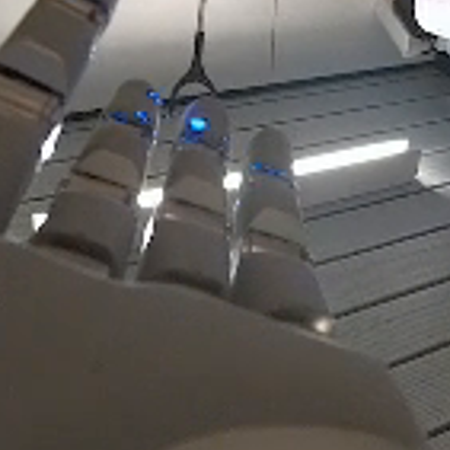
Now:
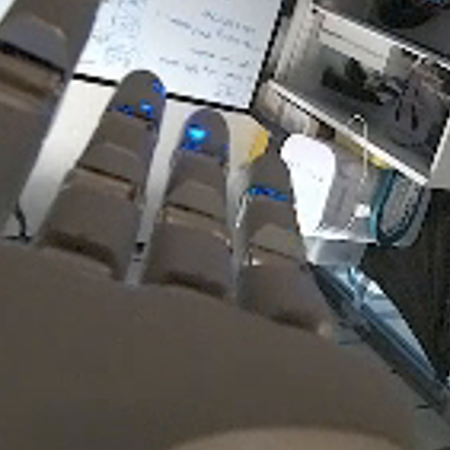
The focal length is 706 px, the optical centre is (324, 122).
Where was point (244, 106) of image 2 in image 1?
out of view
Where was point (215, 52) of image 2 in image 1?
out of view
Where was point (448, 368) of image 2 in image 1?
out of view
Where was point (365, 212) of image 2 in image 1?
out of view
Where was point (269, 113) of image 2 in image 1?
out of view
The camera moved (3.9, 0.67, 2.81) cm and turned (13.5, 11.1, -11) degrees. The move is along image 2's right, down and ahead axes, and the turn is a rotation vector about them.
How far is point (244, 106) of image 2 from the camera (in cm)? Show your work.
Match in image 1: out of view, so can't triangulate
Depth by eye ~ 264.8 cm
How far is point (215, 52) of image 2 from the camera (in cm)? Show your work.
Match in image 1: out of view, so can't triangulate
Depth by eye ~ 250.0 cm
